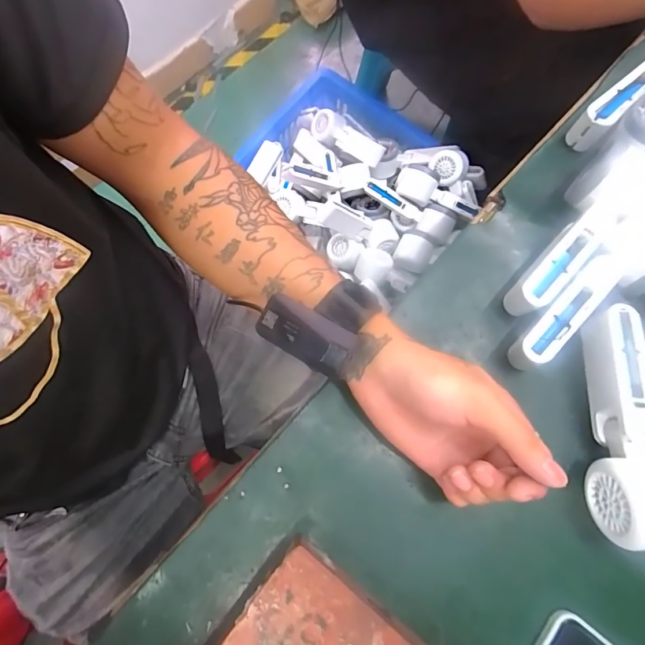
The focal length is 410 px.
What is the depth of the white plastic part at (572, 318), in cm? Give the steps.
Opposite edges: (618, 259), (516, 369)
Physical span ≈ 11.8 cm
Apparent span = √((618 - 516)² + (369 - 259)²) = 150 px
Depth = focal length × physical span / apparent span = 410 × 11.8 / 150 = 32.3 cm
